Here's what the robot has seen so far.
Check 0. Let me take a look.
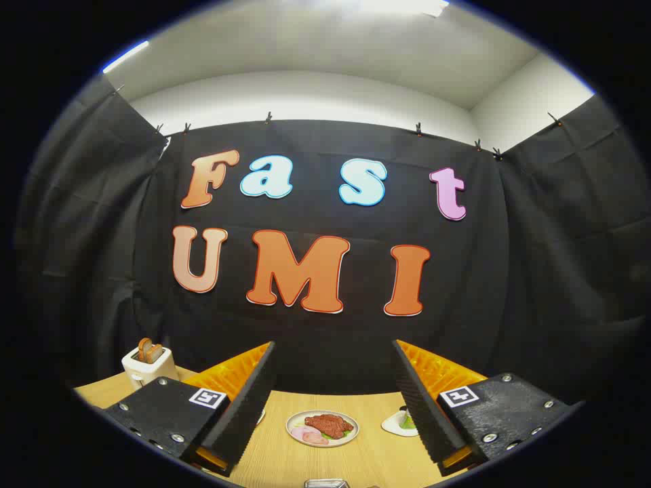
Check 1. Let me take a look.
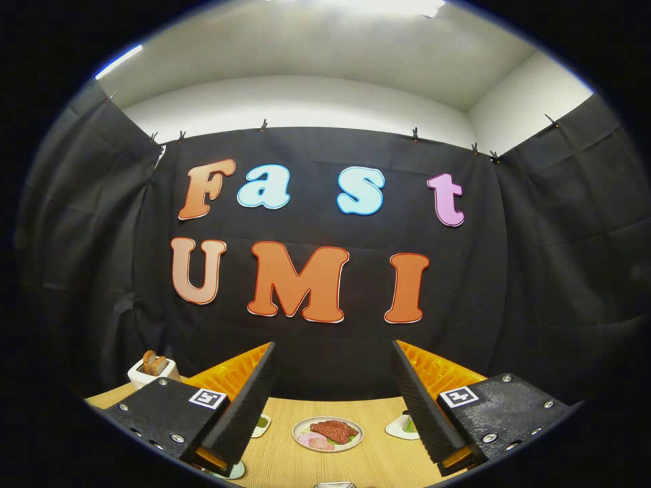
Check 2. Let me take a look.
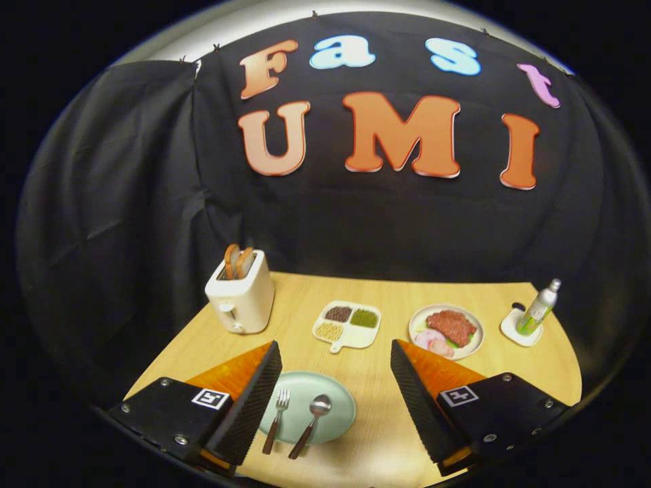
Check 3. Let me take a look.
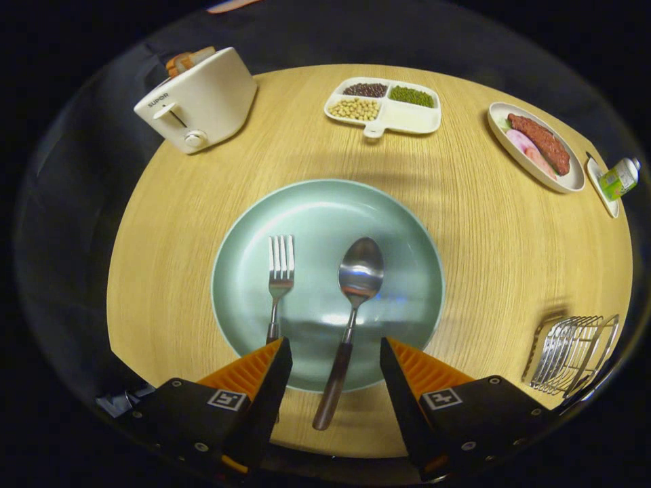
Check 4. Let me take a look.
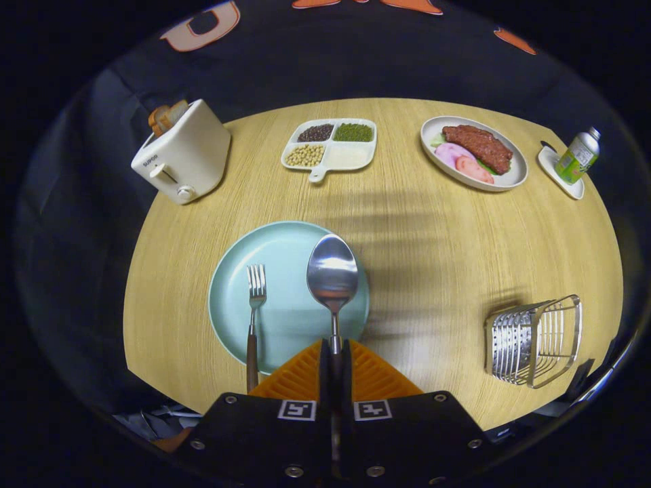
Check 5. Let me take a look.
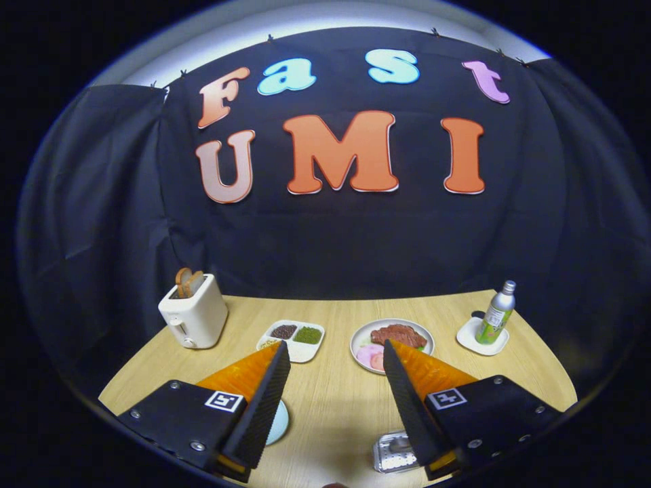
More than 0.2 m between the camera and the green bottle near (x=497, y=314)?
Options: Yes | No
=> Yes
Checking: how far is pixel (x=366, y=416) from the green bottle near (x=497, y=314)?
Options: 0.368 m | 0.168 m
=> 0.368 m
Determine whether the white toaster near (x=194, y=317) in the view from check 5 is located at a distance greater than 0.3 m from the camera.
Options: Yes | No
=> Yes
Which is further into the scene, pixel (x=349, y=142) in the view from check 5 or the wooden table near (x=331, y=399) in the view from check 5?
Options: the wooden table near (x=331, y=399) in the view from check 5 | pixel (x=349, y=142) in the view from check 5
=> pixel (x=349, y=142) in the view from check 5
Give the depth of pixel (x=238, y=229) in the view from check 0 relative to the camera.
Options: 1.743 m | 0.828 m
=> 0.828 m
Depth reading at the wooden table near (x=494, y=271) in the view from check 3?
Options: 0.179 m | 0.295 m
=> 0.179 m
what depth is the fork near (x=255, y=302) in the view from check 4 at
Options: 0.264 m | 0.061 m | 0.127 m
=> 0.264 m
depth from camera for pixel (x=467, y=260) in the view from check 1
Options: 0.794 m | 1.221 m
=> 0.794 m
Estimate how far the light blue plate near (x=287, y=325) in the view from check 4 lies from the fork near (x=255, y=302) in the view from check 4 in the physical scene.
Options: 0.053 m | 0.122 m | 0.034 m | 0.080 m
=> 0.053 m
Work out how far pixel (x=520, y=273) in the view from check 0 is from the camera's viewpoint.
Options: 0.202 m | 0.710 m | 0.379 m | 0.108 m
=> 0.710 m
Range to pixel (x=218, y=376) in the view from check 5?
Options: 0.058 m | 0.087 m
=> 0.087 m
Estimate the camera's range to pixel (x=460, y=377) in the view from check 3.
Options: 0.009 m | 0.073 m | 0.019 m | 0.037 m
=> 0.073 m
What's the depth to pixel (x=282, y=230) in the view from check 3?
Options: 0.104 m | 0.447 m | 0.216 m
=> 0.216 m
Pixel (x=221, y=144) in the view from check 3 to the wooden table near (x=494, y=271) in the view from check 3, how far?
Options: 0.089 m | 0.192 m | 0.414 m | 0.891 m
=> 0.414 m
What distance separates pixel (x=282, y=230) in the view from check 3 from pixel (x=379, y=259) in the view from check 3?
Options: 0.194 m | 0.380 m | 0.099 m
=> 0.099 m
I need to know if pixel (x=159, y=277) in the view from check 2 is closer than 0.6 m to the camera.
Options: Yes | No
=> No
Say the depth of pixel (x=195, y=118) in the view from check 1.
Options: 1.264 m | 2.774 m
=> 1.264 m
